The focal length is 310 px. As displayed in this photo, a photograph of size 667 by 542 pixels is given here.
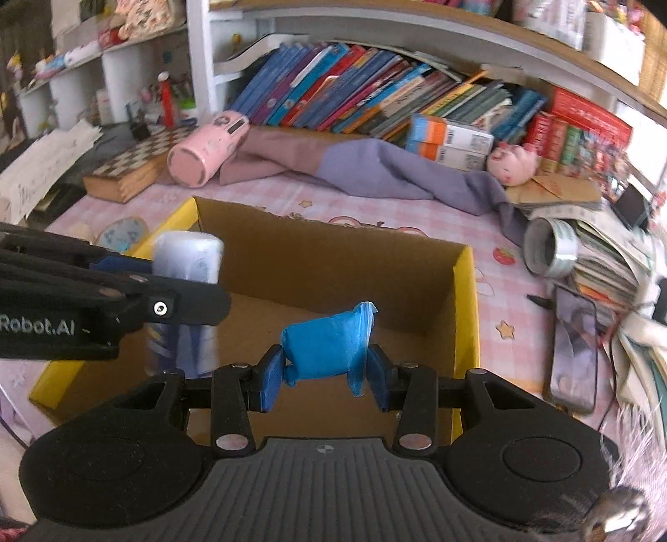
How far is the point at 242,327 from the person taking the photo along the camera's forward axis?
305 millimetres

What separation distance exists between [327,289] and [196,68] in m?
0.534

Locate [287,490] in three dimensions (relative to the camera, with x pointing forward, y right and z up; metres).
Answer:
(0.042, -0.006, -0.035)

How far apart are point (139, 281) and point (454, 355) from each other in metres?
0.176

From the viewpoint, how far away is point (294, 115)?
0.594 metres

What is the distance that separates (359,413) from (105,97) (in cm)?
109.2

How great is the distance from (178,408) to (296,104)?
643mm

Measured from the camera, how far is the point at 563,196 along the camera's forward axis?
0.386m

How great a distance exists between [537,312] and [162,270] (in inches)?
15.77

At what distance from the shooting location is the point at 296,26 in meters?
0.600

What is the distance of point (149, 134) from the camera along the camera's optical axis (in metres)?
0.673

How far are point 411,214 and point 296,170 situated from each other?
20.3cm

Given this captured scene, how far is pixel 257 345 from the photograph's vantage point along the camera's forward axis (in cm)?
29.1

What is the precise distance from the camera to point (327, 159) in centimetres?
47.6

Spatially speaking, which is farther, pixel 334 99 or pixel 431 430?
pixel 334 99

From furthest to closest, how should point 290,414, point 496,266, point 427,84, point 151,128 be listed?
point 151,128 > point 427,84 > point 496,266 > point 290,414

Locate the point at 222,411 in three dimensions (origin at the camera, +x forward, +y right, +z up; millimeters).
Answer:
(69, -25, -33)

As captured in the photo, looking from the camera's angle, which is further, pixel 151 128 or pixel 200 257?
pixel 151 128

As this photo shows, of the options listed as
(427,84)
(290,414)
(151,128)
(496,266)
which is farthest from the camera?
(151,128)

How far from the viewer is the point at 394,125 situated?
0.546m

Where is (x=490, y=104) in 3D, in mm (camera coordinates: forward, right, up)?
(451, 311, 321)

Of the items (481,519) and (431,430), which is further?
(431,430)

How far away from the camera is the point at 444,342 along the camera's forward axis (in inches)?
8.45
